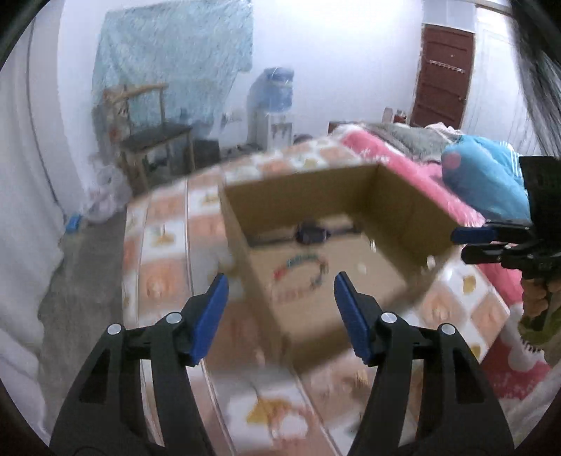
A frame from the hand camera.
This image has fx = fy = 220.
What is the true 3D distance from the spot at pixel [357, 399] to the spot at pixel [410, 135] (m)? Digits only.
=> 0.863
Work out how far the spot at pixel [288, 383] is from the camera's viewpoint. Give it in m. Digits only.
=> 0.193
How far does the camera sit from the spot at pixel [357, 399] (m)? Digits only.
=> 0.174
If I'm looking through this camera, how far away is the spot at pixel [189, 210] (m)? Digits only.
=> 0.417
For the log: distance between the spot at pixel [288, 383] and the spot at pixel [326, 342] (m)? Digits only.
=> 0.081
